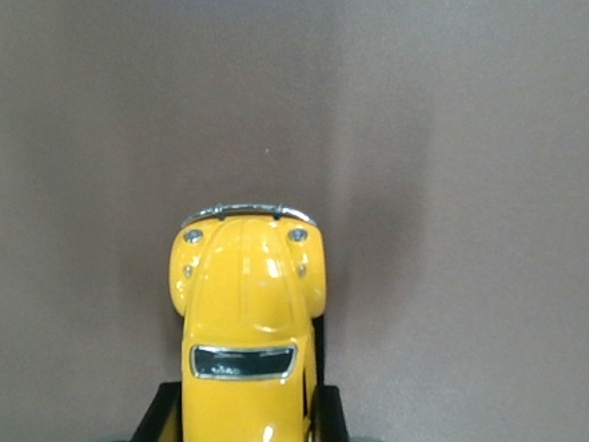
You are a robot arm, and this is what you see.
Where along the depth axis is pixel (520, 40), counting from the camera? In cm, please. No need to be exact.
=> Roughly 15 centimeters.
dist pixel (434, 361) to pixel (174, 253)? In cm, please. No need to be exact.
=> Roughly 9 centimeters.
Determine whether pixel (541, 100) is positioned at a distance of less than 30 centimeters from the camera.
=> Yep.
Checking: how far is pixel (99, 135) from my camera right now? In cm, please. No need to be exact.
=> Roughly 16 centimeters.
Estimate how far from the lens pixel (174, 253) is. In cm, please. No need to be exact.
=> Roughly 15 centimeters.
